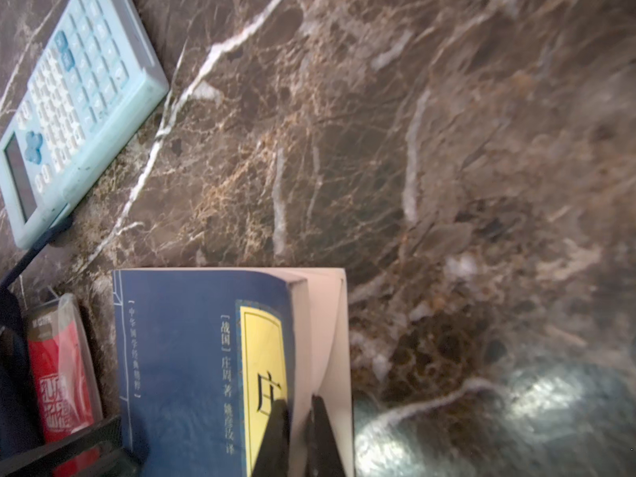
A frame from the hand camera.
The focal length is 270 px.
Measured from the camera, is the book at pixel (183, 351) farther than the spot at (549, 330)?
yes
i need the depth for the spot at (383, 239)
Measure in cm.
10 cm
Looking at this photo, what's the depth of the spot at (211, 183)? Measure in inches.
5 in
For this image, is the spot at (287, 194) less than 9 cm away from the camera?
no
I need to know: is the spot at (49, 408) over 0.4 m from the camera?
no
